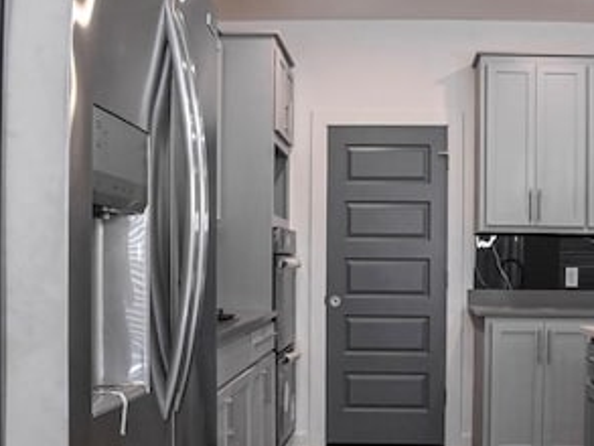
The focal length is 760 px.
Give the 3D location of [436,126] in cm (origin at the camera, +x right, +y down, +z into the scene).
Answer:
(88, -60, 473)

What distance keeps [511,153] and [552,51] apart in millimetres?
753

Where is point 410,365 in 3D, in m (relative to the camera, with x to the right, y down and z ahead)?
(0.71, 0.89, 4.65)

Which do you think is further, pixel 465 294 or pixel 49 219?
pixel 465 294

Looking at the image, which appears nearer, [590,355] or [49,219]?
[49,219]

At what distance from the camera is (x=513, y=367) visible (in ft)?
13.3

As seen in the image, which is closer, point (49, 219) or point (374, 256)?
point (49, 219)

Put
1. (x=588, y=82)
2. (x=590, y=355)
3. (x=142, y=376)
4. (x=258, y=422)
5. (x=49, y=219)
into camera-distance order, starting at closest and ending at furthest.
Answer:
(x=49, y=219) → (x=142, y=376) → (x=590, y=355) → (x=258, y=422) → (x=588, y=82)

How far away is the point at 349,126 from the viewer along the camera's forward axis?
4.80 metres

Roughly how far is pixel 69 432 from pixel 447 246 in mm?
3845

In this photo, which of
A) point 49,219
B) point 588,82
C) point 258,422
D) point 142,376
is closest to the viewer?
point 49,219

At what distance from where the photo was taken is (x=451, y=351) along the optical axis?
4633 millimetres

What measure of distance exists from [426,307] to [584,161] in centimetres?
129

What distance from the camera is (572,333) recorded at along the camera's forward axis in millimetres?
4011

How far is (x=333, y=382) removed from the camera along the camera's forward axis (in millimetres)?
4709

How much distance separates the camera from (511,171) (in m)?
4.36

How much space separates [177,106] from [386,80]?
11.9 feet

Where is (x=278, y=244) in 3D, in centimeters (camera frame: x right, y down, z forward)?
(-9, 12, 411)

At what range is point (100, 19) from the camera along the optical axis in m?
1.12

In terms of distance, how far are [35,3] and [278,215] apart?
3.48 meters

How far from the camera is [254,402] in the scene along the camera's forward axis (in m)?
3.43

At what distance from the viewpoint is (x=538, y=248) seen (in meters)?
4.57

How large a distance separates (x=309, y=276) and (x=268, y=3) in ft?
5.43
